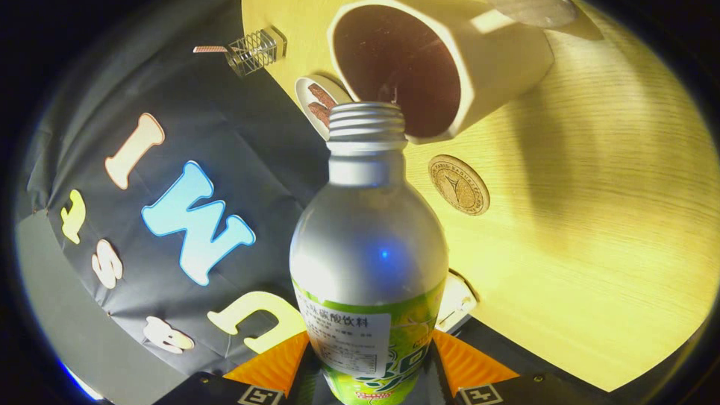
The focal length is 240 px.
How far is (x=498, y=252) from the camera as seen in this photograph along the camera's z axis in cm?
34.3

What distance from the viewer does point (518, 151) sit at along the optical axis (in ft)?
0.646

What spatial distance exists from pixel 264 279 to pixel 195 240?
276 mm

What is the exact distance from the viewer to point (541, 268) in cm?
26.5

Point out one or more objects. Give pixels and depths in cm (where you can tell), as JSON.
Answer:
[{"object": "light wooden table", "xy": [596, 240]}, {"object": "silver metal bottle", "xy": [369, 247], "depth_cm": 7.3}, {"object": "small white dish", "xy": [319, 102], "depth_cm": 45.4}, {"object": "white cup", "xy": [484, 69]}, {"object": "small round brown coaster", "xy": [459, 184], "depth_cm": 31.1}, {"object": "wire basket", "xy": [254, 49]}]

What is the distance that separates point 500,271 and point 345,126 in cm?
42.4

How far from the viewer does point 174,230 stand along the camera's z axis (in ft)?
2.064

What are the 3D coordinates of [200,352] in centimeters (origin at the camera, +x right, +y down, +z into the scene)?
(-68.1, 66.4, 65.2)

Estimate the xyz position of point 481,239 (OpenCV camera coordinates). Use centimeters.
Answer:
(20.0, 6.5, 36.3)

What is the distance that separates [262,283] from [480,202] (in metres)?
0.687

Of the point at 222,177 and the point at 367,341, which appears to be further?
the point at 222,177

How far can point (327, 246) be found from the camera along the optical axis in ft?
0.249

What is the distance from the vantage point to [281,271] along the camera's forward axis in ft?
2.334

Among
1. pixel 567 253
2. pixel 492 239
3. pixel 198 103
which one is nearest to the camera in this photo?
pixel 567 253

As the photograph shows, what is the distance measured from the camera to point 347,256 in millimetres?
73

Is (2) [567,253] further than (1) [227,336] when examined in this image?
No

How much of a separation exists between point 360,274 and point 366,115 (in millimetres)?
60

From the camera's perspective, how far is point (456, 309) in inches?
16.59
